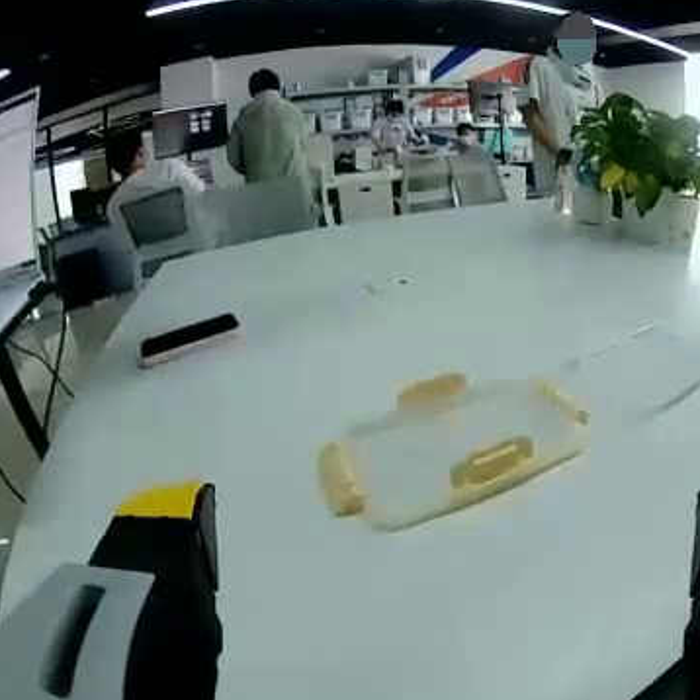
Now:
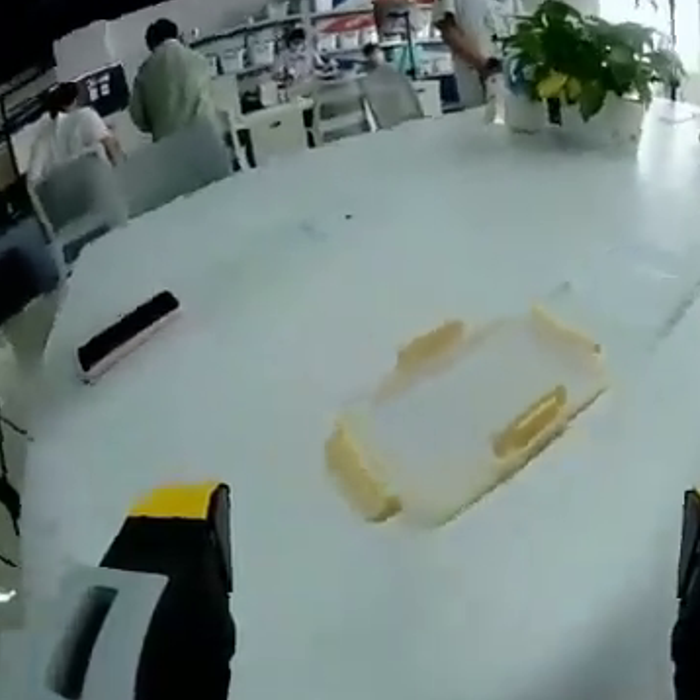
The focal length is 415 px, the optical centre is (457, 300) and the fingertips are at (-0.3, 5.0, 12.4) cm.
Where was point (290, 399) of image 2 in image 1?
[305, 417]
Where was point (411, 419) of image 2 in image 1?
[397, 447]
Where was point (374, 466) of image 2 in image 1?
[357, 480]
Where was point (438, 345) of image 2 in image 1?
[439, 392]
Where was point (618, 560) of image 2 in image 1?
[553, 594]
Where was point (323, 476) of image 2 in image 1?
[312, 479]
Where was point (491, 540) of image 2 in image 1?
[431, 552]
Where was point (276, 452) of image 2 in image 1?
[279, 454]
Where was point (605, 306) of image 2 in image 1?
[606, 383]
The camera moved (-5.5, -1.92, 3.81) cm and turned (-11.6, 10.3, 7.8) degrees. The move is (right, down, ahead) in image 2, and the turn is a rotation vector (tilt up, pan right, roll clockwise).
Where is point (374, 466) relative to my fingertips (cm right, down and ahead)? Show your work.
Same point in image 1: (357, 480)
Lens distortion: significant, but it mostly cancels in the depth
Without the rotation = (357, 480) rotated by (11.6, -10.3, -7.8) degrees = (304, 410)
Shift in x = 304 - 374 = -70 px
Pixels from centre = 304 - 457 = -153 px
Depth = (focal length * move right - pixels from centre * move ahead) / shift = (415 * (-5.5) - (-153) * 3.81) / (-70) = (-2282.5 - (-582.93)) / (-70) = -1699.57 / (-70) = 24.3 cm
Right of the camera ≈ -5.2 cm
Down from the camera ≈ 10.4 cm
From the fingertips = (right, down, depth) - fingertips = (-5.2, 10.4, 24.3) - (-0.3, 5.0, 12.4) = (-4.9, 5.4, 11.9) cm
Between the fingers? no
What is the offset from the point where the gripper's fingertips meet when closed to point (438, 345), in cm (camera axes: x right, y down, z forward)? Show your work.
Same point in image 1: (439, 392)
Lens distortion: small
Without the rotation = (439, 392) rotated by (11.6, -10.3, -7.8) degrees = (371, 314)
Shift in x = 371 - 438 = -67 px
Pixels from centre = 371 - 457 = -86 px
Depth = (focal length * move right - pixels from centre * move ahead) / shift = (415 * (-5.5) - (-86) * 3.81) / (-67) = (-2282.5 - (-327.66)) / (-67) = -1954.84 / (-67) = 29.2 cm
Right of the camera = (x - centre x) * depth / focal length = (438 - 457) * 29.2 / 415 = -1.3 cm
Down from the camera = (y - centre y) * depth / focal length = (345 - 300) * 29.2 / 415 = 3.2 cm
From the fingertips = (right, down, depth) - fingertips = (-1.3, 3.2, 29.2) - (-0.3, 5.0, 12.4) = (-1.0, -1.8, 16.8) cm
Between the fingers? no
